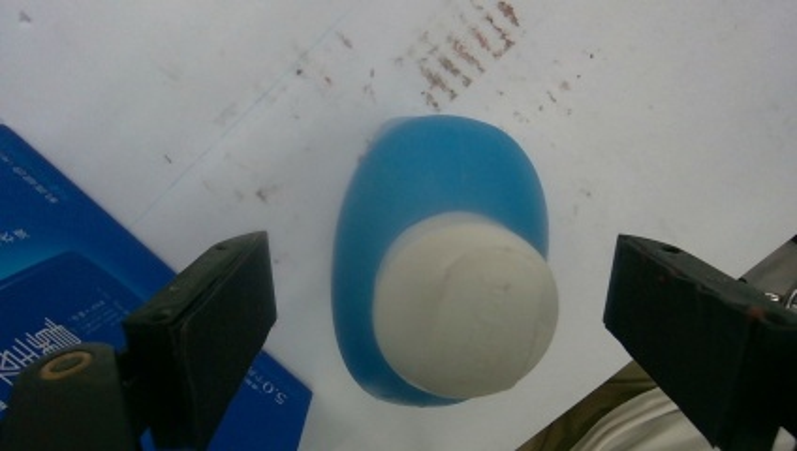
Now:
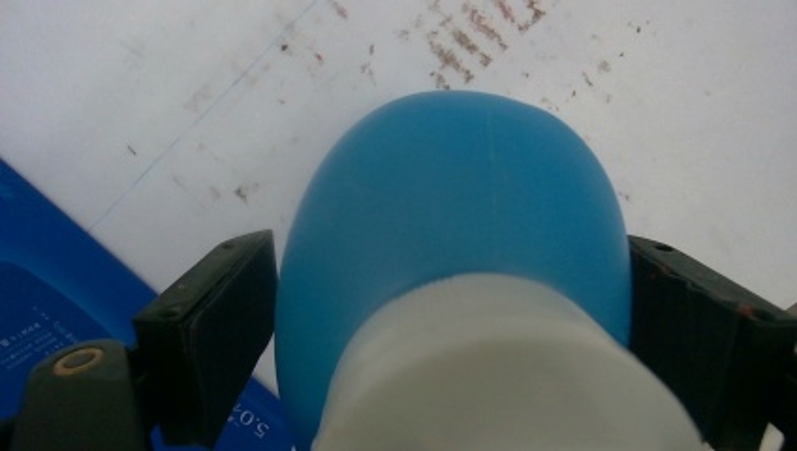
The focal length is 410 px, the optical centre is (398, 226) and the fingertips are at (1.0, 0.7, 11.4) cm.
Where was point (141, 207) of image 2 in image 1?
[175, 208]
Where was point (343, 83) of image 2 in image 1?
[348, 101]
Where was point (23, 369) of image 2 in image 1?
[98, 334]
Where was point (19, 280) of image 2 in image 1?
[84, 266]
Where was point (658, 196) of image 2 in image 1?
[614, 193]
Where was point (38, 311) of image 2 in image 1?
[101, 291]
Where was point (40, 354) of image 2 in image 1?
[107, 325]
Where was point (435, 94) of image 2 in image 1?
[428, 120]
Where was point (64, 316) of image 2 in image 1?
[121, 297]
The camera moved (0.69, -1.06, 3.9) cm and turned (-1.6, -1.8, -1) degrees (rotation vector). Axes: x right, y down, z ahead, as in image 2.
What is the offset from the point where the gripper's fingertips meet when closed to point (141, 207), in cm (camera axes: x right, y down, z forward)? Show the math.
Match in image 1: (175, 208)
Lens distortion: small
Without the rotation = (175, 208) rotated by (1.6, 1.8, 1) degrees = (191, 193)
Disparity in x = 191 - 141 = 50 px
Pixels from centre = 191 - 398 = -207 px
Depth = (focal length * move right - pixels from centre * move ahead) / disparity = (410 * 0.69 - (-207) * 3.9) / 50 = (282.9 - (-807.3)) / 50 = 1090.2 / 50 = 21.8 cm
Right of the camera = (x - centre x) * depth / focal length = (141 - 398) * 21.8 / 410 = -13.7 cm
Down from the camera = (y - centre y) * depth / focal length = (207 - 226) * 21.8 / 410 = -1.0 cm
Offset = (right, down, depth) - fingertips = (-13.7, -1.0, 21.8) - (1.0, 0.7, 11.4) = (-14.7, -1.7, 10.4) cm
Between the fingers? no
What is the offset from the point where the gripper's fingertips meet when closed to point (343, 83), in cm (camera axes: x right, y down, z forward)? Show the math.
Match in image 1: (348, 101)
Lens distortion: small
Without the rotation = (348, 101) rotated by (1.6, 1.8, 1) degrees = (363, 88)
Disparity in x = 363 - 343 = 20 px
Pixels from centre = 363 - 398 = -35 px
Depth = (focal length * move right - pixels from centre * move ahead) / disparity = (410 * 0.69 - (-35) * 3.9) / 20 = (282.9 - (-136.5)) / 20 = 419.4 / 20 = 21.0 cm
Right of the camera = (x - centre x) * depth / focal length = (343 - 398) * 21.0 / 410 = -2.8 cm
Down from the camera = (y - centre y) * depth / focal length = (83 - 226) * 21.0 / 410 = -7.3 cm
Offset = (right, down, depth) - fingertips = (-2.8, -7.3, 21.0) - (1.0, 0.7, 11.4) = (-3.8, -8.0, 9.6) cm
Between the fingers? no
